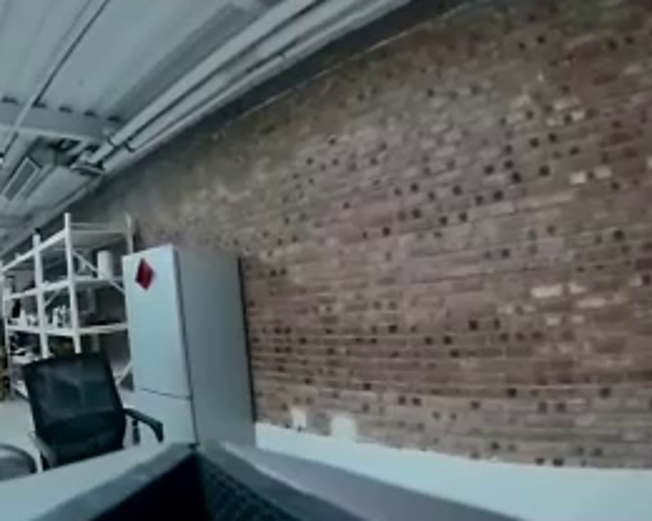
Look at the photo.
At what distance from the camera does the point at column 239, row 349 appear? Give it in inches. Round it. Roughly 86 inches.
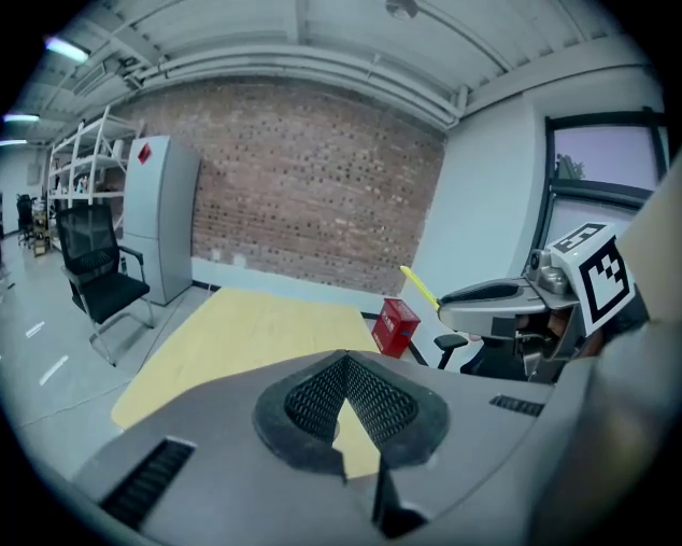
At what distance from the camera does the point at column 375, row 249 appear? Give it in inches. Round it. Roughly 69 inches.
